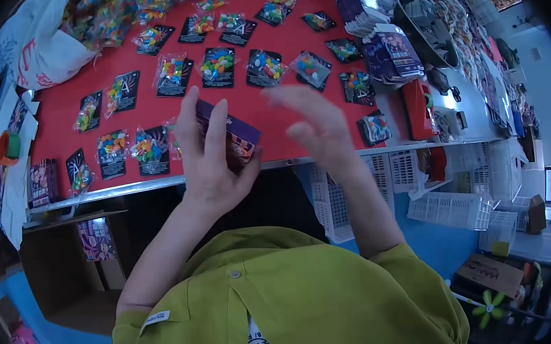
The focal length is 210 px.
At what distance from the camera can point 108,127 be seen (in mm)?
293

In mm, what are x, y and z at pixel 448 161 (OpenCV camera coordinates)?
(1021, -80, 893)

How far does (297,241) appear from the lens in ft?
1.124

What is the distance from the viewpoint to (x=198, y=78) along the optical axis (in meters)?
0.336

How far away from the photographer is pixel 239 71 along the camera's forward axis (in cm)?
35.5

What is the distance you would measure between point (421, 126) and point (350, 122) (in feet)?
0.685

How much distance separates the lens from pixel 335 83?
1.315 feet

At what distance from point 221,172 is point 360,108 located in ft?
1.125

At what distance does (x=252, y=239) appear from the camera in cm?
33.3

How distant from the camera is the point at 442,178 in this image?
908mm

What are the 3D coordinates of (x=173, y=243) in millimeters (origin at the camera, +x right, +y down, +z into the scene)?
(-130, 91, 229)

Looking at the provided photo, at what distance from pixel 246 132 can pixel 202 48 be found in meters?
0.276

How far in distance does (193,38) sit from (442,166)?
128.8 cm

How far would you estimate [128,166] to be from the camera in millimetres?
306

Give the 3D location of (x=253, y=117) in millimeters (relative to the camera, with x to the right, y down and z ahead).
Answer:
(-38, -97, 358)

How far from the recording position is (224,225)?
1.198 feet

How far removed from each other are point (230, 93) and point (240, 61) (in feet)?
0.238
